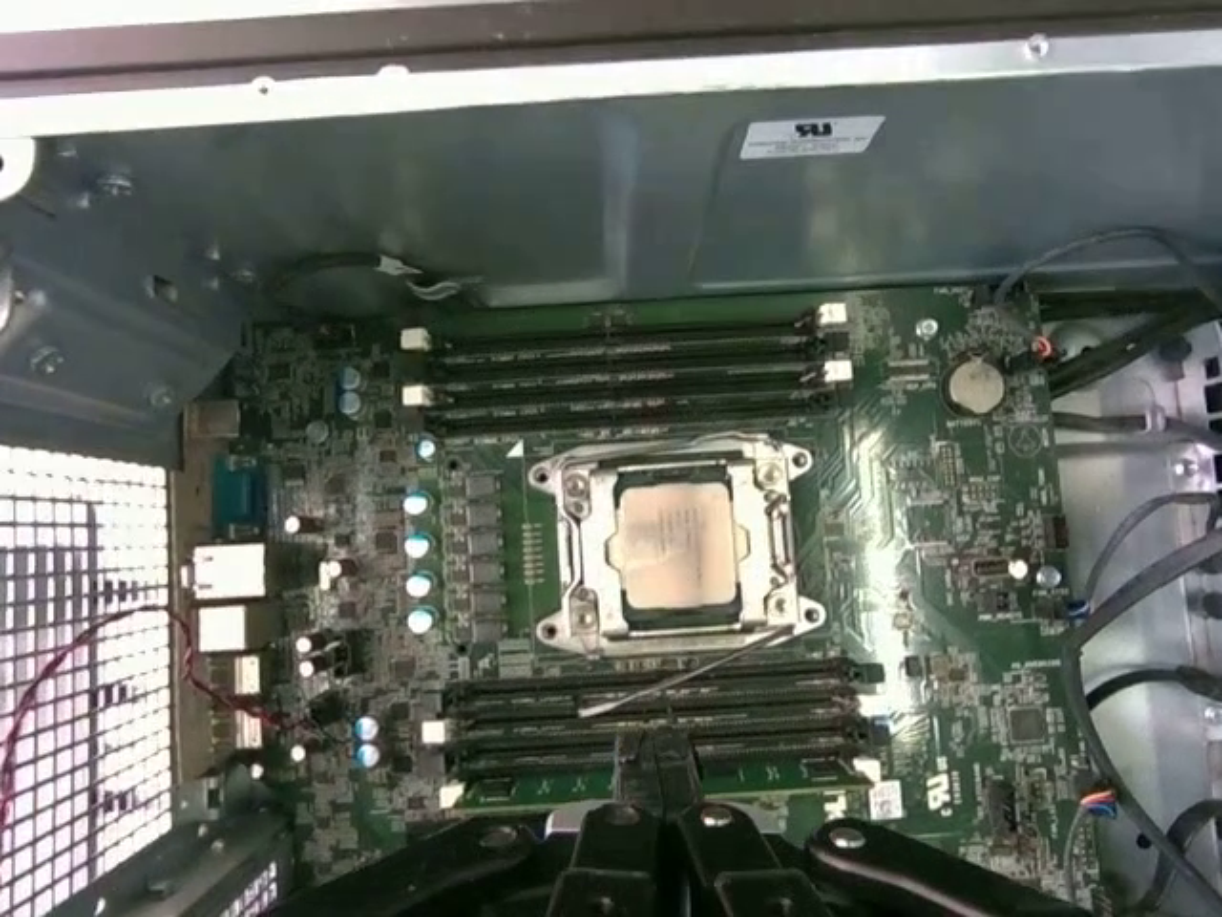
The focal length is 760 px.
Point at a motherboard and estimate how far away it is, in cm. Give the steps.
Pixel: (548, 511)
Endpoints: (282, 614), (1068, 588)
Apparent span = sqrt((1068 - 282)**2 + (614 - 588)**2) = 786 px
Actual span ~ 28.4 cm
Depth = focal length * actual span / apparent span = 760 * 28.4 / 786 = 27.5 cm
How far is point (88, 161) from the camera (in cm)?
15.6
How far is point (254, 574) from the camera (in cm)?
24.5
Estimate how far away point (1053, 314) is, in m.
0.30
